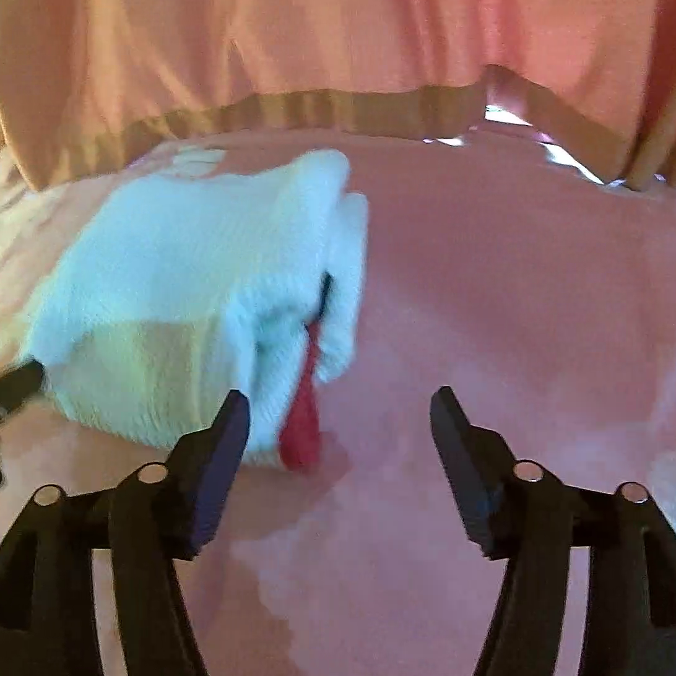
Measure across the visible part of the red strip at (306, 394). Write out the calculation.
True span ≈ 7.9 cm
Edge pixels: (295, 472), (317, 322)
Span in pixels = √((317 − 295)² + (472 − 322)²) = 152 px
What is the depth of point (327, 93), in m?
0.417
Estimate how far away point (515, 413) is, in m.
0.205
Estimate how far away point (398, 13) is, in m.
0.335
